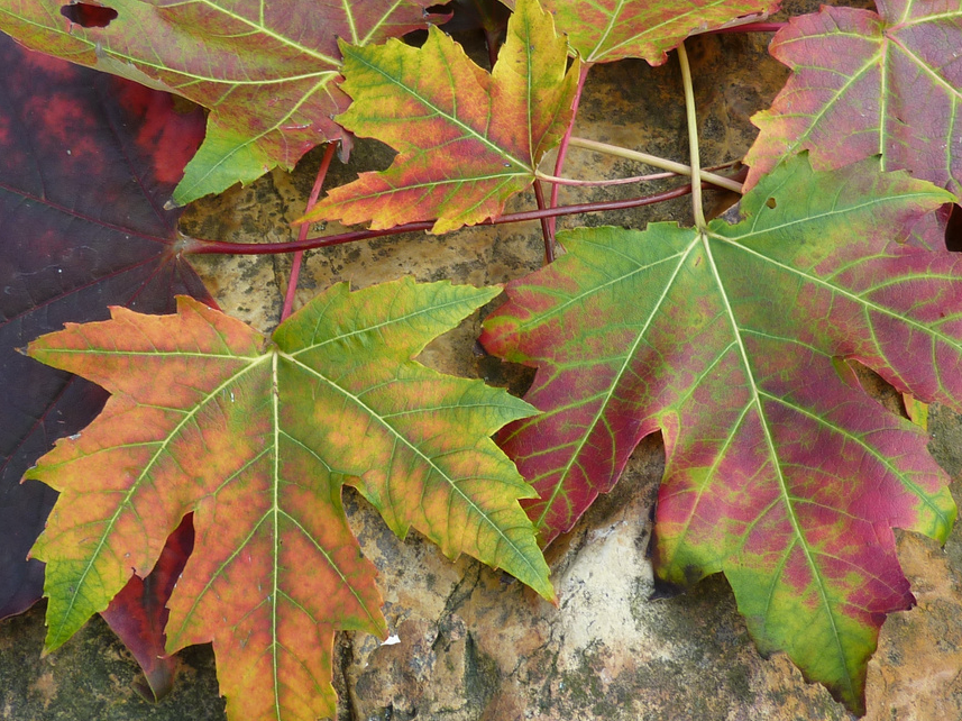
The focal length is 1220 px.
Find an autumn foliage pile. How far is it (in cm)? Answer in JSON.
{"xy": [337, 384], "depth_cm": 26.1}
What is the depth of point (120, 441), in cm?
25.4
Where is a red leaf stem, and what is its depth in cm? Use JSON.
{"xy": [422, 225], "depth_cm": 30.9}
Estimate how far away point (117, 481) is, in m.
0.253
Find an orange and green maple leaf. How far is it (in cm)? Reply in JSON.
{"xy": [773, 394], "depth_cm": 26.5}
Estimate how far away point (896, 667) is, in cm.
26.6
